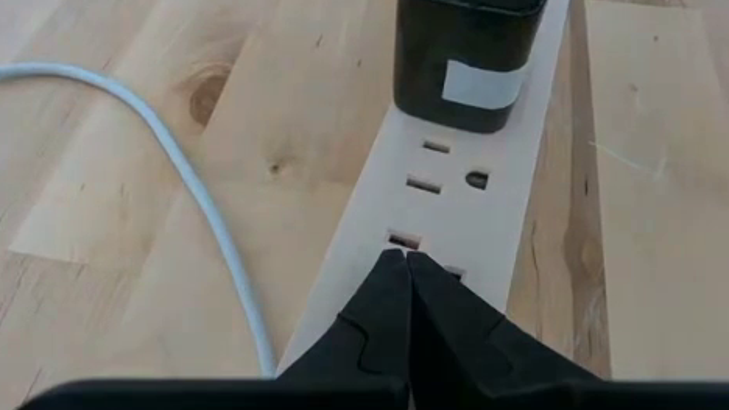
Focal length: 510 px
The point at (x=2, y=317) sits 5.3 inches from the camera.
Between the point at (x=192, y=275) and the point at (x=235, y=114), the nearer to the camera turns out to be the point at (x=192, y=275).
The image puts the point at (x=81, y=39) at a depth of 7.3 inches.
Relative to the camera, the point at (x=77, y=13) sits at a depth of 7.6 inches.
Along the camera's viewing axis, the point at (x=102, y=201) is 6.0 inches out.
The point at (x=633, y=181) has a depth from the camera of 6.0 inches.
